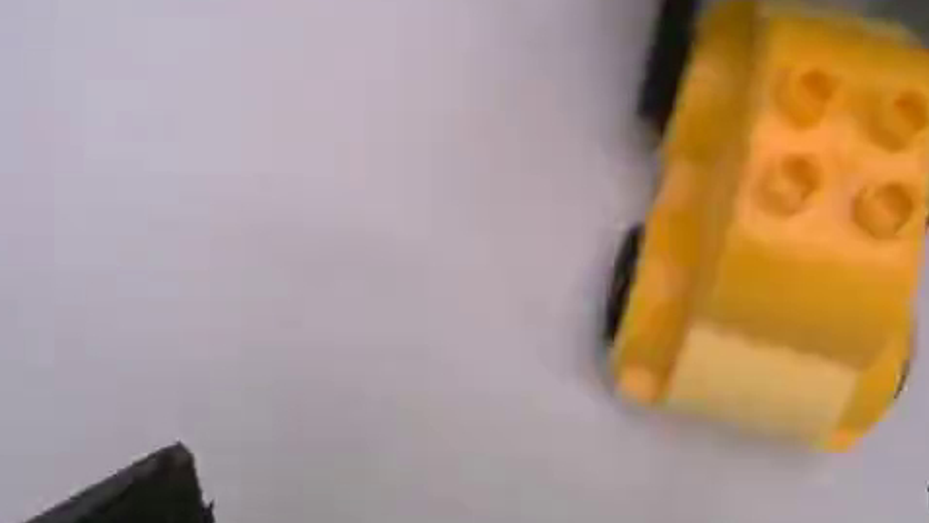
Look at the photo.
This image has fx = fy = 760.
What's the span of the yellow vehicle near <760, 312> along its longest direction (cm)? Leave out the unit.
8
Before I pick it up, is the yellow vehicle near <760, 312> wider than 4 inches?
no
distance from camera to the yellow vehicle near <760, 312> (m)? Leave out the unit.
0.14
